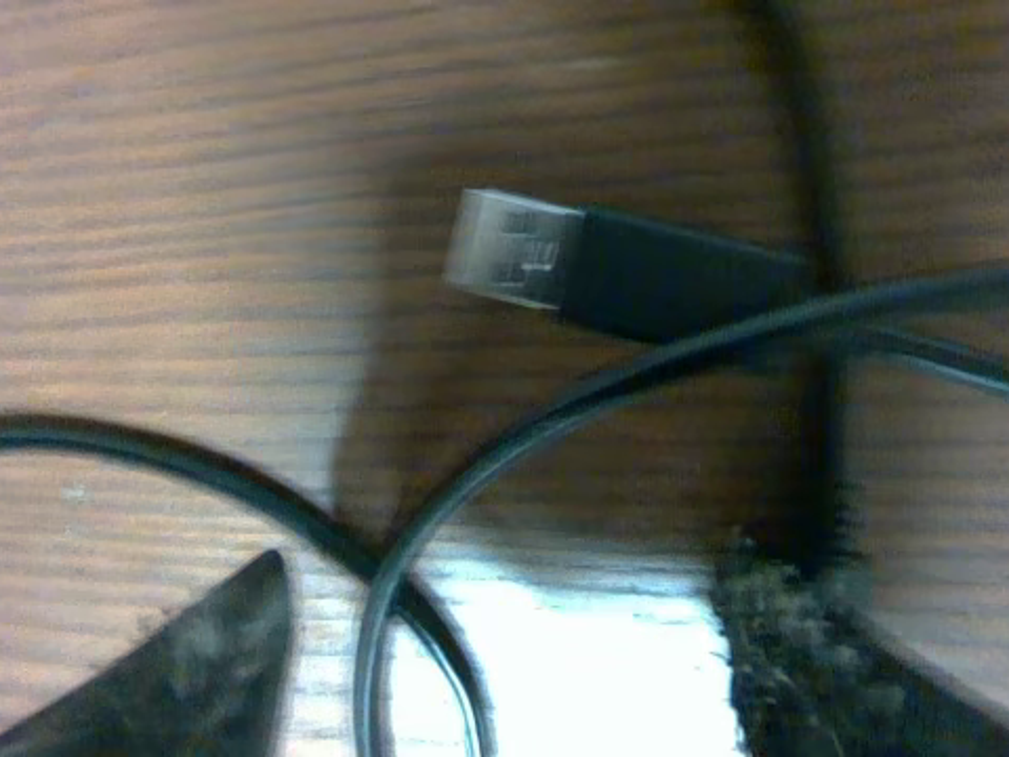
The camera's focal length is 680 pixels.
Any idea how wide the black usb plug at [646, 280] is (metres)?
I'd estimate 0.015 metres.
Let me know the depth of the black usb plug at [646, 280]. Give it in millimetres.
90 millimetres from the camera.
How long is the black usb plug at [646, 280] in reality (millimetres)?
I'd say 43 millimetres.
